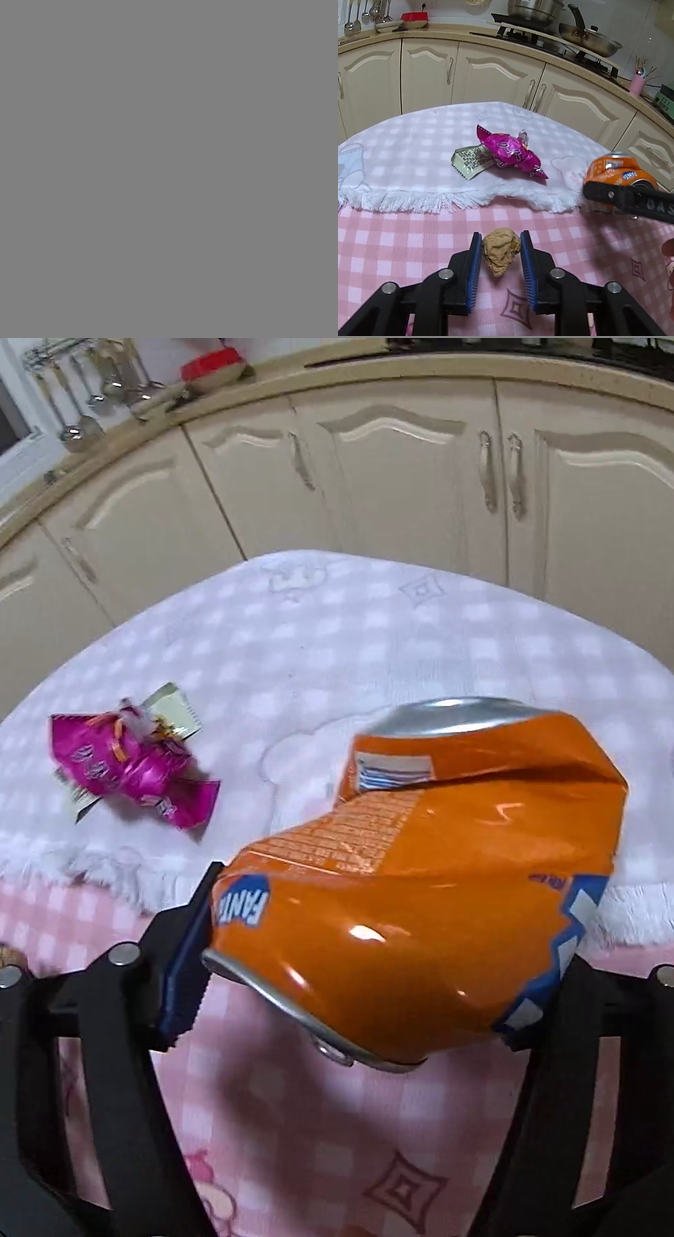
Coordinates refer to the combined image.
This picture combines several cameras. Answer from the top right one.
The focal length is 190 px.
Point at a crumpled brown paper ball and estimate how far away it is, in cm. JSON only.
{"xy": [500, 251], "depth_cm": 11.4}
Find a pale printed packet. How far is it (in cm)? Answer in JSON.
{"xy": [470, 161], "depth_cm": 19.3}
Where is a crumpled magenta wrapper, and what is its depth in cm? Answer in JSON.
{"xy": [514, 153], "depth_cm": 18.2}
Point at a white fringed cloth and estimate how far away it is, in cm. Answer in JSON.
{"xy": [400, 147], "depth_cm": 19.5}
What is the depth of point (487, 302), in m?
0.117
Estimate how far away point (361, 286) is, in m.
0.097
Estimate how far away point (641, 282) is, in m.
0.146
